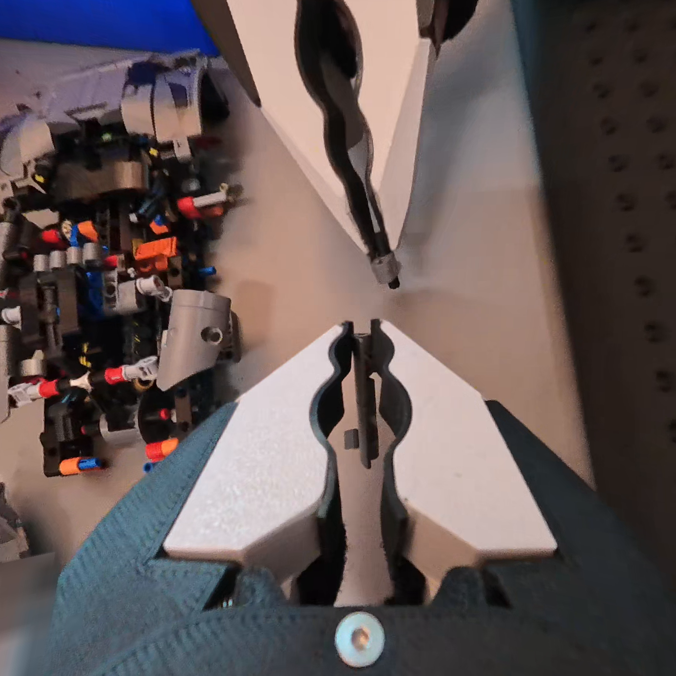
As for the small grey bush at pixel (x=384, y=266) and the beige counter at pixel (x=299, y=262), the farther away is the beige counter.
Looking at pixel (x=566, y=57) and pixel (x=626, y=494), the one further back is pixel (x=566, y=57).
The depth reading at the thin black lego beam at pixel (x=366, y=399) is 142 mm.
